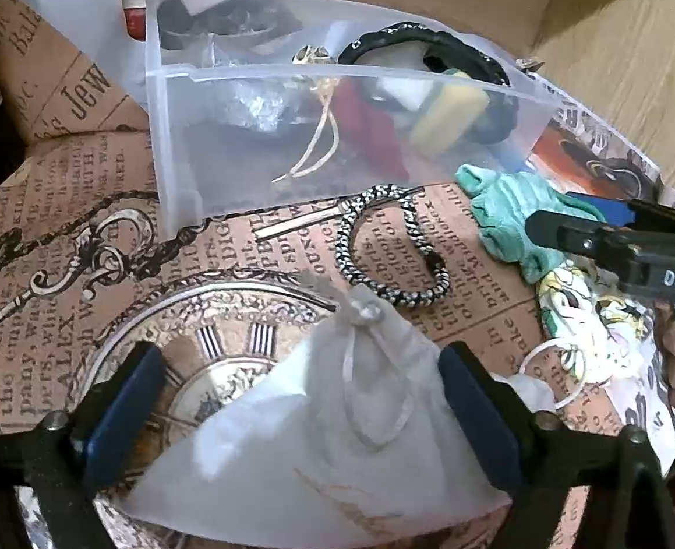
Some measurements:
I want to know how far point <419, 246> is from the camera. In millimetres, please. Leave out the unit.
174
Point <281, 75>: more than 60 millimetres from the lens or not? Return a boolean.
true
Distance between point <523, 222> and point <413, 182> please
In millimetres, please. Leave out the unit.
69
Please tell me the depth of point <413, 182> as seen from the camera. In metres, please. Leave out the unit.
0.201
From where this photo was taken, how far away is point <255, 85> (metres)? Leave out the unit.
0.105
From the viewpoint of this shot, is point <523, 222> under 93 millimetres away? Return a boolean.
false
